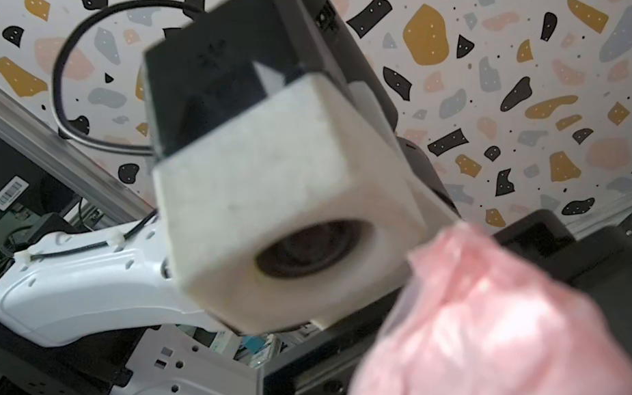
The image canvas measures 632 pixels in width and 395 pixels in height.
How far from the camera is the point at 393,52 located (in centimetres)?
55.9

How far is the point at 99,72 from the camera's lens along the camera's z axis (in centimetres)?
65.0

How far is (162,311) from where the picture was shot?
1.016ft

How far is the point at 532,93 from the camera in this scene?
1.791 ft

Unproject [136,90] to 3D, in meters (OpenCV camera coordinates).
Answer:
(-0.217, -0.125, 0.655)

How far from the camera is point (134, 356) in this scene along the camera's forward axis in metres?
0.406

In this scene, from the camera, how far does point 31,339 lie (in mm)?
369

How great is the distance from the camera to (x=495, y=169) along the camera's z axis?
2.025 ft

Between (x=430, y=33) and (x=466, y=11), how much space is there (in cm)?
4.8

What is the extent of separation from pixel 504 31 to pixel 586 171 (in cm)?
22.8

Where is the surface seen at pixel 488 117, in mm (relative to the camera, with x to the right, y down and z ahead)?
(230, -99, 577)

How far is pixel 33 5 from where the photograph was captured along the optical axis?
615 mm

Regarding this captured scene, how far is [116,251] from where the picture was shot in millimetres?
310

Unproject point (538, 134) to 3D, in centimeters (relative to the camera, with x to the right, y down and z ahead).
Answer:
(30.0, -7.9, 57.3)

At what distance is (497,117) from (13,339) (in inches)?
20.59

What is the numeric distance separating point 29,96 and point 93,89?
82 millimetres
